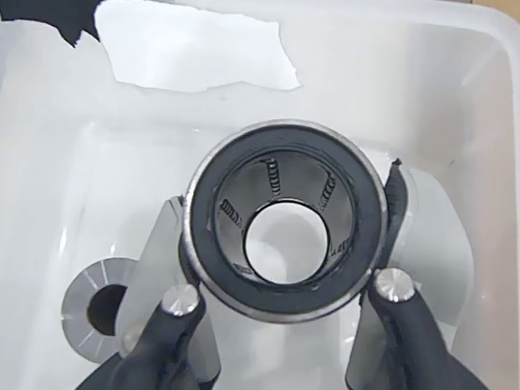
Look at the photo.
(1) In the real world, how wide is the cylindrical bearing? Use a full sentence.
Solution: Side to side, the width of the cylindrical bearing is about 5.1 centimeters.
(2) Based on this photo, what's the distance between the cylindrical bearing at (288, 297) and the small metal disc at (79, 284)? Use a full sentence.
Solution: A string stretched from the cylindrical bearing to the small metal disc would measure 9.3 centimeters.
